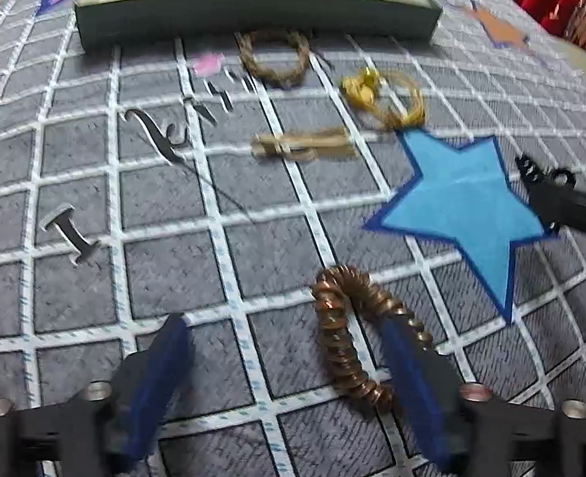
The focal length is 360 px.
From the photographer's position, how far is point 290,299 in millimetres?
140

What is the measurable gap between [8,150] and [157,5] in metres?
0.127

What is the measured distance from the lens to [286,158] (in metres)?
0.174

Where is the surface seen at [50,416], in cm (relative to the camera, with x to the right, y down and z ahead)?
(-5.4, 4.1, 6.2)

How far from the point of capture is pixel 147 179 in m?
0.154

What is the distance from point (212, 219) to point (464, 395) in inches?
4.55

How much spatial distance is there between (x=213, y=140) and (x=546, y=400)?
0.211 m

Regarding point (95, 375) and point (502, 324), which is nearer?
point (95, 375)

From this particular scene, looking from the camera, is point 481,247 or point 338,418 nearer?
point 338,418

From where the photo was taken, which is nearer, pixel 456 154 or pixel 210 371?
pixel 210 371

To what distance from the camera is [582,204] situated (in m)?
0.120

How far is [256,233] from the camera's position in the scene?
5.94 inches

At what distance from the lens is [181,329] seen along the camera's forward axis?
0.107 meters

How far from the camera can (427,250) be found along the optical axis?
0.535ft

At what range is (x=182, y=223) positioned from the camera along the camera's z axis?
0.147m

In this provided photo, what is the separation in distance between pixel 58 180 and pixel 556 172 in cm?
24.8

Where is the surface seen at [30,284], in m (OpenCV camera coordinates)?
(-0.107, 0.020, 0.120)

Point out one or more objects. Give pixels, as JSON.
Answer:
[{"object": "coiled bronze hair tie", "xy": [343, 336]}]
